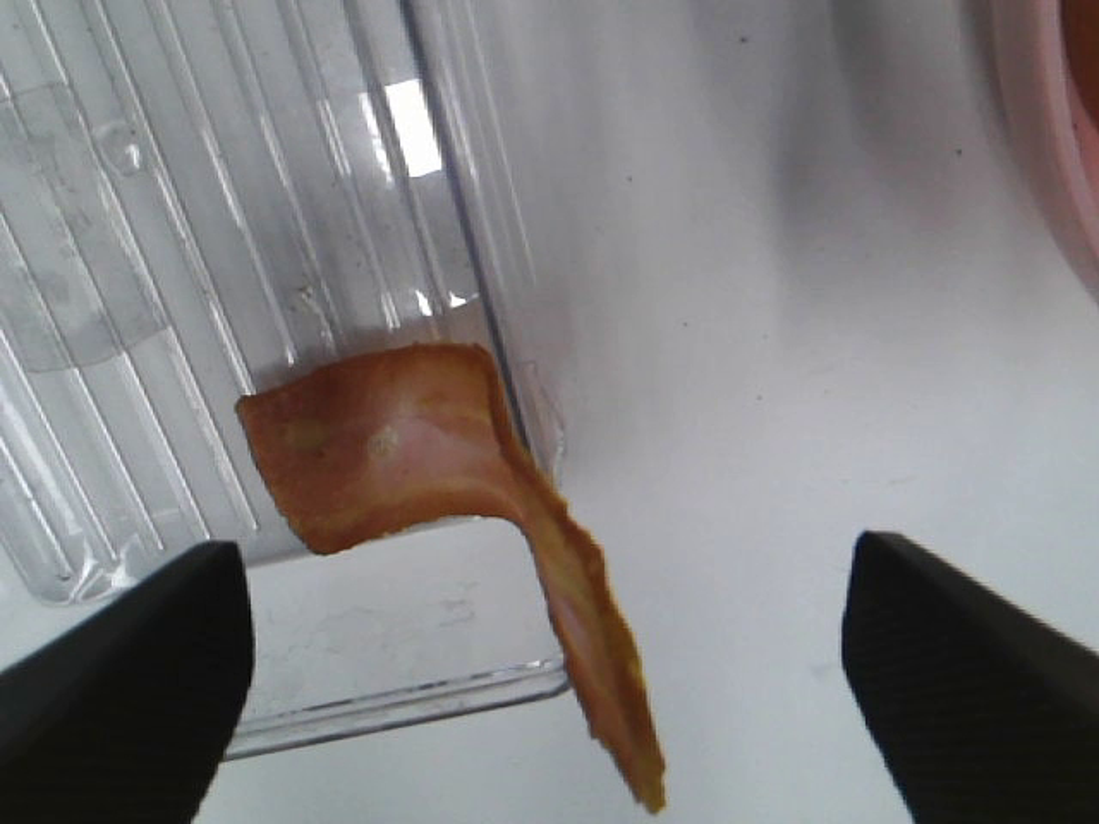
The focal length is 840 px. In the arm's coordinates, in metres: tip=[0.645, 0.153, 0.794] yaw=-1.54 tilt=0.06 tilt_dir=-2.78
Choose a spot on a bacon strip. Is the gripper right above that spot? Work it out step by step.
Bacon strip: pixel (387, 442)
Where the gripper would land: (535, 396)
Error right in the picture ≈ -0.031 m
Error up in the picture ≈ -0.008 m
Picture right, in the arm's axes = (cos(yaw), sin(yaw)) = (cos(-1.54), sin(-1.54)) = (0.031, -1.000)
Picture up, in the arm's axes = (-sin(yaw), cos(yaw)) = (1.000, 0.031)
Move = error right × picture right + error up × picture up = -0.031 × (0.031, -1.000) + (-0.008) × (1.000, 0.031) = (-0.009, 0.031) m
Goal = tip + move = (0.645, 0.153) + (-0.009, 0.031) = (0.636, 0.184) m
Distance to move = √((-0.009)² + 0.031²) = 0.032 m
Lined up (within 0.02 m)? 0.032 ≥ 0.02, so no
